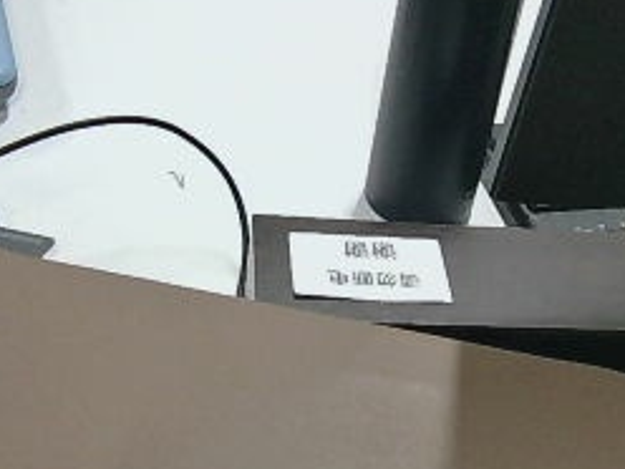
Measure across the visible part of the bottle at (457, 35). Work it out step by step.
Actual span: about 6.5 cm
Edge pixels: (395, 21), (507, 48)
Span in the image = sqrt((507 - 395)^2 + (48 - 21)^2) = 115 px
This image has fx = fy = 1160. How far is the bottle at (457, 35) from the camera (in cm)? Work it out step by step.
Distance = focal length * actual span / span in the image = 1160 * 6.5 / 115 = 65.6 cm
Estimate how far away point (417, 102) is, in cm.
67.6
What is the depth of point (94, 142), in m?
0.747
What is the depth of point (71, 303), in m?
0.489
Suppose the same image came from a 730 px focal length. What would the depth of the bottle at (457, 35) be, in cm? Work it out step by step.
Distance = focal length * actual span / span in the image = 730 * 6.5 / 115 = 41.3 cm
